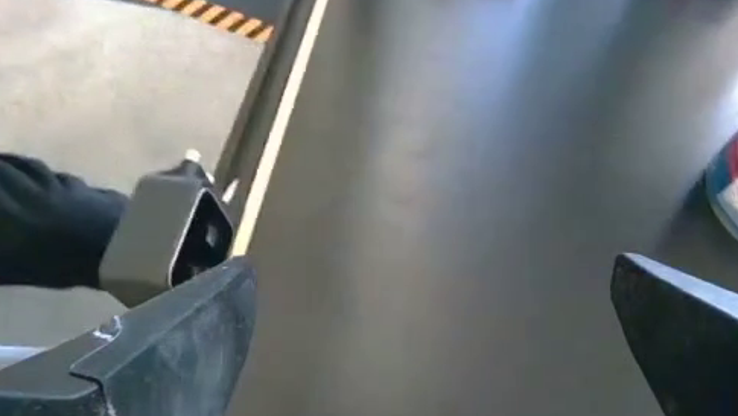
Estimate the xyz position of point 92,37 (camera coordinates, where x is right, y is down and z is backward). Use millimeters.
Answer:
(-772, -478, -1420)

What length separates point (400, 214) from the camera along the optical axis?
0.25 metres

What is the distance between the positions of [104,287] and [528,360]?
6.83 inches

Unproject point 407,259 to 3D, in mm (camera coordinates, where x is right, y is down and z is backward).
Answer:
(19, 25, -240)

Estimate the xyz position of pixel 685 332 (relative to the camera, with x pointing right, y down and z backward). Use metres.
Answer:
(0.054, 0.021, -0.081)

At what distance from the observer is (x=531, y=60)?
1.023 ft

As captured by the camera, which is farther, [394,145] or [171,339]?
[394,145]

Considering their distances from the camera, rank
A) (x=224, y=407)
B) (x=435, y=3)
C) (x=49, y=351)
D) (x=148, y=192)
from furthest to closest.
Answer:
(x=435, y=3)
(x=148, y=192)
(x=224, y=407)
(x=49, y=351)

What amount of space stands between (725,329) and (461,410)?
151 millimetres

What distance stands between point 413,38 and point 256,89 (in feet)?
0.34

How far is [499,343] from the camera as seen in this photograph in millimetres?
221

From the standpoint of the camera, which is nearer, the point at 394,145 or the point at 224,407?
the point at 224,407

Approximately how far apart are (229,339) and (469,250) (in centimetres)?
16.8

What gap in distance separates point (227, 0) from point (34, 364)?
1637 mm

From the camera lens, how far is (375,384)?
0.21 metres

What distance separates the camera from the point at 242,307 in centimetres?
9.8

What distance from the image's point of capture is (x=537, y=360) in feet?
0.71

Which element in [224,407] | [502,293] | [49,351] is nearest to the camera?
[49,351]

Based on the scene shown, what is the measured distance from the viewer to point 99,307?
1.07m

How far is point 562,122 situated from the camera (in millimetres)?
286

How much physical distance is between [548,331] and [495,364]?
0.101 feet

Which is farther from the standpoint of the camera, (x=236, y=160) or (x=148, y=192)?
(x=236, y=160)

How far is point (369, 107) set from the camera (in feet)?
0.94
